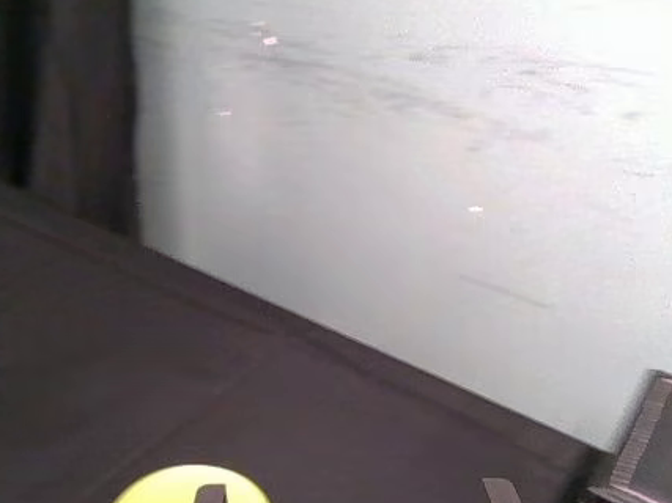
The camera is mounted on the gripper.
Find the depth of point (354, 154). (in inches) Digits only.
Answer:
31.6
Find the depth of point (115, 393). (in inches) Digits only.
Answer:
18.0
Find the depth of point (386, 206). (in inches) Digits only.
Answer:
31.4
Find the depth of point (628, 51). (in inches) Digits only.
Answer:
23.1
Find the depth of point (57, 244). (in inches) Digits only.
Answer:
26.0
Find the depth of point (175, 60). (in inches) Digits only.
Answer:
36.9
